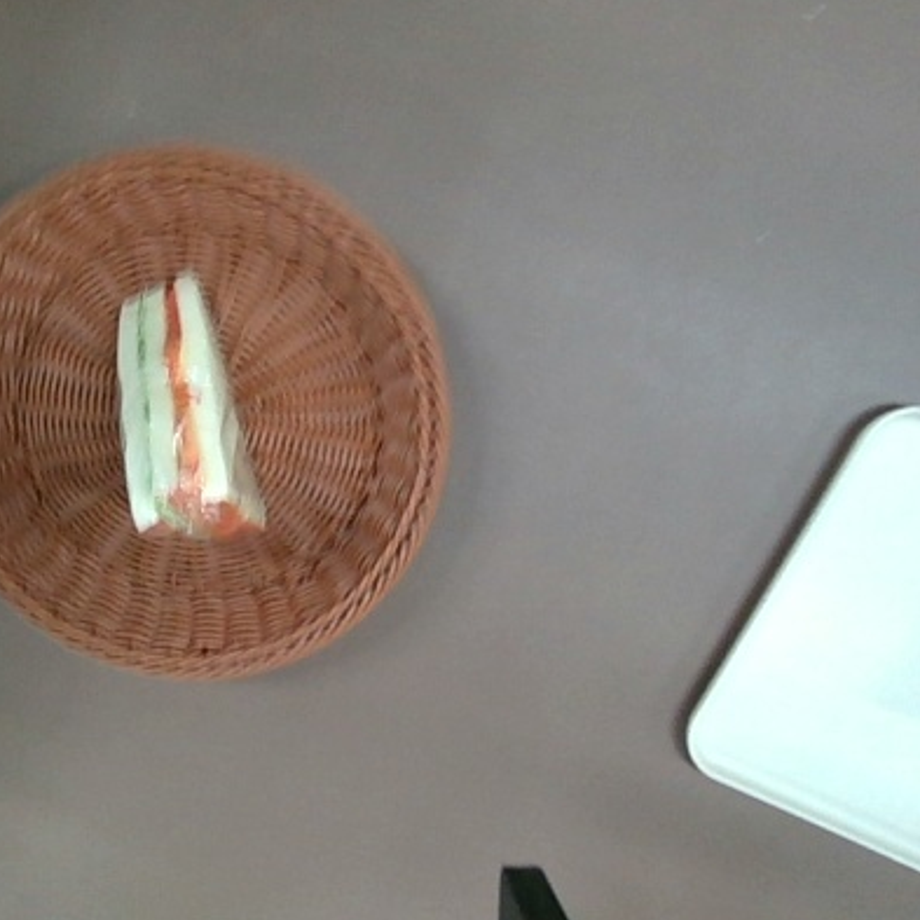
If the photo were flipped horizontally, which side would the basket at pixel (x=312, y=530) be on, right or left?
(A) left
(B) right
(B) right
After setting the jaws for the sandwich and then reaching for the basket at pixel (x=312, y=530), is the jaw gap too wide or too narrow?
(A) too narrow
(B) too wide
(A) too narrow
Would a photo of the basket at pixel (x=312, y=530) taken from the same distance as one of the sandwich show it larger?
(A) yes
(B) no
(A) yes
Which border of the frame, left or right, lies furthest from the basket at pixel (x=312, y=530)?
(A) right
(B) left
(A) right
